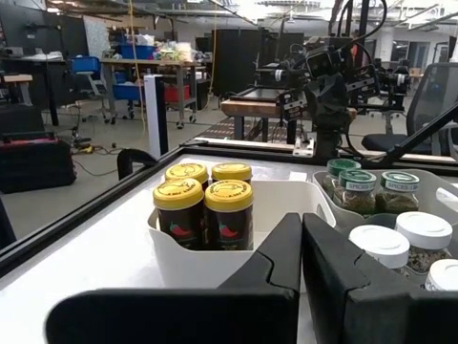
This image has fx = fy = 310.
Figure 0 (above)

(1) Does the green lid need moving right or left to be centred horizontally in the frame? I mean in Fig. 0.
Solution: Left.
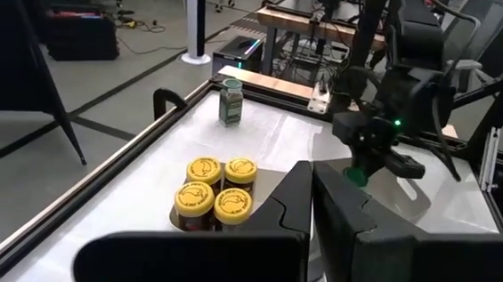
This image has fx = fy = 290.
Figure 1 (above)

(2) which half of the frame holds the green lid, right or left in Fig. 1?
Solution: Right.
